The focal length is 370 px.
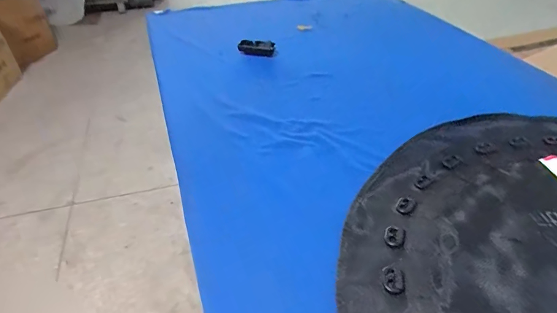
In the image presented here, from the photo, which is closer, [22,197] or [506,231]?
[506,231]

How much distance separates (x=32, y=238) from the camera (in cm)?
146.6

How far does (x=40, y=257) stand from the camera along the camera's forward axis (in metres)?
1.404

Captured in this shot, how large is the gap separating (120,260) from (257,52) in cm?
92.5

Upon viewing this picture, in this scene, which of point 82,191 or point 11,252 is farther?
point 82,191

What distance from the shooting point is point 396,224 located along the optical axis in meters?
0.575

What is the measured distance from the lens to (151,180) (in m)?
1.853

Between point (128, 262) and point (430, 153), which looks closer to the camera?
point (430, 153)

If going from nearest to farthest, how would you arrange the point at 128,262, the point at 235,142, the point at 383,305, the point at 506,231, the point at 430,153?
1. the point at 383,305
2. the point at 506,231
3. the point at 430,153
4. the point at 235,142
5. the point at 128,262

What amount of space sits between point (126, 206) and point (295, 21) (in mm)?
1058

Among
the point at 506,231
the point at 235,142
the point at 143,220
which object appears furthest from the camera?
the point at 143,220

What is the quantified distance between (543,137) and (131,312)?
4.326 feet

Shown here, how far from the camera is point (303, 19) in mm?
1366

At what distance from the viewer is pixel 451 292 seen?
1.611 ft

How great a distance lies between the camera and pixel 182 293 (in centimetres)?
126.0

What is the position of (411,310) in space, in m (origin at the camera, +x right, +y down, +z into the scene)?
(0.169, 0.195, 0.464)

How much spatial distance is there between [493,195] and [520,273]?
0.518ft

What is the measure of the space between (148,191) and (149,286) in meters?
0.507

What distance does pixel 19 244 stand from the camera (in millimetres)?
1439

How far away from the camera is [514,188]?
665mm

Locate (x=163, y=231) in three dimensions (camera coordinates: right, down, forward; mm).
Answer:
(-477, 312, 1518)

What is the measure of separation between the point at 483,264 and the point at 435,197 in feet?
0.444

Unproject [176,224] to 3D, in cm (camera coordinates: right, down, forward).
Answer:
(-43.2, 28.7, 154.8)
